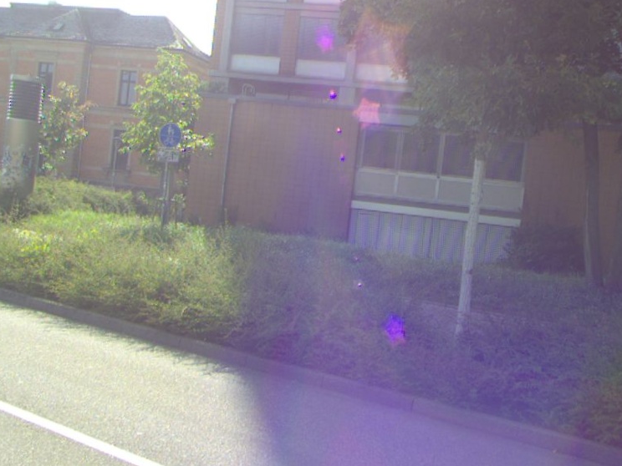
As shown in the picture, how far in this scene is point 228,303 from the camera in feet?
29.5

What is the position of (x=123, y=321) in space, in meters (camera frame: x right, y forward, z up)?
(-2.20, 9.87, -1.00)

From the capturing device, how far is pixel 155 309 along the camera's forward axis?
940cm

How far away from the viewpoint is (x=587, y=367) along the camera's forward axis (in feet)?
22.1

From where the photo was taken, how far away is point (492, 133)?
7.23 m

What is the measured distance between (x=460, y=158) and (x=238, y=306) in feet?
73.6

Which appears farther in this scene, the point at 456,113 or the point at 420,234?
the point at 420,234

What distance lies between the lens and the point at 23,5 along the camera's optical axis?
64.0 meters

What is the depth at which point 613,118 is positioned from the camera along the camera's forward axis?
7.06 meters

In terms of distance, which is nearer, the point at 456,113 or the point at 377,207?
the point at 456,113

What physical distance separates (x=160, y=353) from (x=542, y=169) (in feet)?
65.5

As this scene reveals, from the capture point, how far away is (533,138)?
268 inches

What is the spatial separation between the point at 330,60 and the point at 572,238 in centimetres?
1949

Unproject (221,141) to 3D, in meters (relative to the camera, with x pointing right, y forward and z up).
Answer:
(-3.21, 30.15, 3.21)

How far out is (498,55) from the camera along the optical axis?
25.5 ft

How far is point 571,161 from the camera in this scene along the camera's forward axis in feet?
84.9

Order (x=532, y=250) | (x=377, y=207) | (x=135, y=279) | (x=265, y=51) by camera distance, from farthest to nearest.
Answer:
(x=265, y=51) > (x=377, y=207) > (x=532, y=250) > (x=135, y=279)

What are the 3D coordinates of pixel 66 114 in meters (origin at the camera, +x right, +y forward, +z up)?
(-9.47, 32.64, 4.44)

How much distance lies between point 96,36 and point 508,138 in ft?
186

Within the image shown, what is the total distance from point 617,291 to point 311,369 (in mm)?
10053

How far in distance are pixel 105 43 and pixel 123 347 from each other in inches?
2084

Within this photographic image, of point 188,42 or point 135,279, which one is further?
point 188,42

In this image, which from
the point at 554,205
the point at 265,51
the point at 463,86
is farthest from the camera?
the point at 265,51
